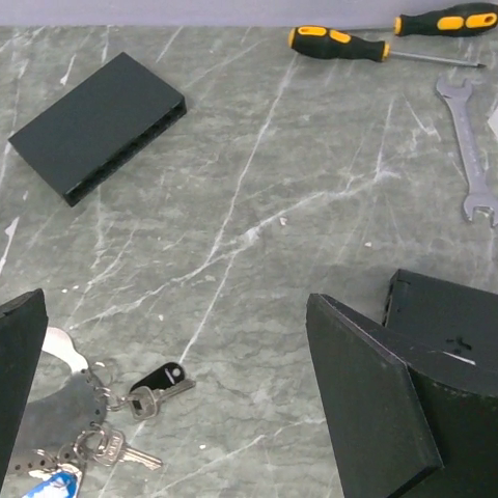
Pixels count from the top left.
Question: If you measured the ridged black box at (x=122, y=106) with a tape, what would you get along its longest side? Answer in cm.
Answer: 15.8

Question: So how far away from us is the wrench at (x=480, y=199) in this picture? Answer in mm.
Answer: 395

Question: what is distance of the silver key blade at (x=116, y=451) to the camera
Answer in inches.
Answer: 13.6

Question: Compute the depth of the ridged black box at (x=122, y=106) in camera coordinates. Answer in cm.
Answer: 46.1

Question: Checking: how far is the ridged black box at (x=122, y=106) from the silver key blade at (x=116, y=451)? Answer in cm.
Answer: 32.4

